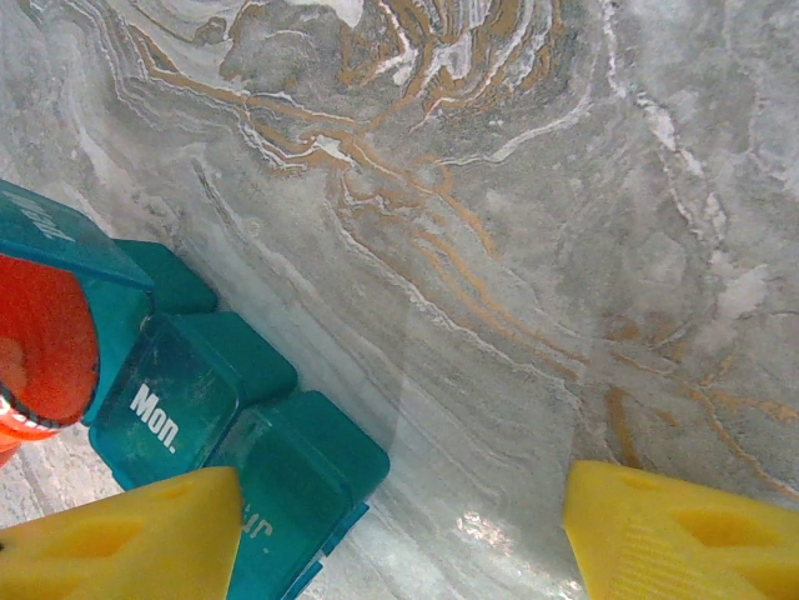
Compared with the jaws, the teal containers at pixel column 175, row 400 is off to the left.
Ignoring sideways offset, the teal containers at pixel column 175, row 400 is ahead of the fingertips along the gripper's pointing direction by 0.4 inches.
